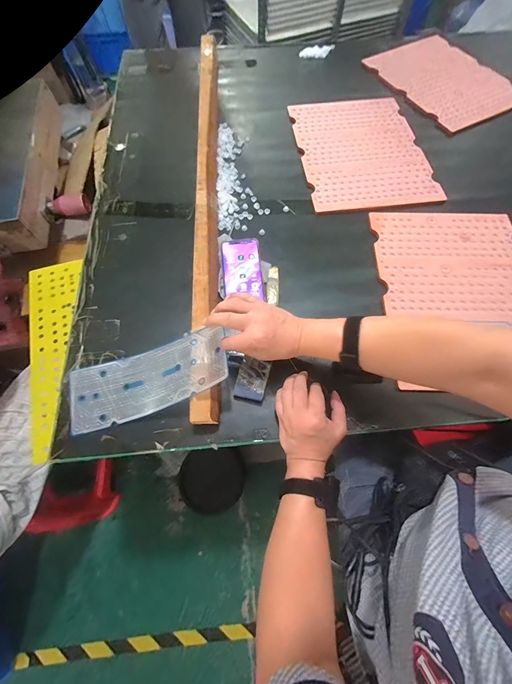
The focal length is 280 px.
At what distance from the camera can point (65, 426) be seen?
0.44m

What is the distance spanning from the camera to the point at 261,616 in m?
0.28

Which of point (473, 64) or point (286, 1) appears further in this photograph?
point (286, 1)

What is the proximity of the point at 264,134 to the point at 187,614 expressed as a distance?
1.53m

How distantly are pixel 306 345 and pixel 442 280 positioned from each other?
0.35 m

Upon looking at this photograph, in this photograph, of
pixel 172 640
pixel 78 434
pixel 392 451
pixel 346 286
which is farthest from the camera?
pixel 172 640

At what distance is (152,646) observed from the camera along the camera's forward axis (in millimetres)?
930

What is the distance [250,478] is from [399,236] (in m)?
0.96

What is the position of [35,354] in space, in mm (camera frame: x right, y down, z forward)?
(-398, 22, 504)

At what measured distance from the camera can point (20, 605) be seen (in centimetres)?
104.1

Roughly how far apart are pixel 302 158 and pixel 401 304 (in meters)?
0.42

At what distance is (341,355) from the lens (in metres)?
0.35

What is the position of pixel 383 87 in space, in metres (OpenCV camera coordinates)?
(0.345, -0.689, 0.756)

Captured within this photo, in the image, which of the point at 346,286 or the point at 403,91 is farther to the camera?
the point at 403,91

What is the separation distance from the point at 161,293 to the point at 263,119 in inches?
22.74

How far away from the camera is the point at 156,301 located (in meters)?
0.53

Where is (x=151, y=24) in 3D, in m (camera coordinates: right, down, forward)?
(-0.468, -1.414, 1.246)

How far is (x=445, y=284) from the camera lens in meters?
0.53

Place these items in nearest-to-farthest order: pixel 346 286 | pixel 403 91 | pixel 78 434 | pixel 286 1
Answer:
pixel 78 434, pixel 346 286, pixel 403 91, pixel 286 1

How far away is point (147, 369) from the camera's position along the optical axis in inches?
18.34

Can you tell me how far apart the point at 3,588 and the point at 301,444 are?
54.47 inches

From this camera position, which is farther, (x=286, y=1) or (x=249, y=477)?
(x=286, y=1)

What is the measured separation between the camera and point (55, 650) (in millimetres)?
1013
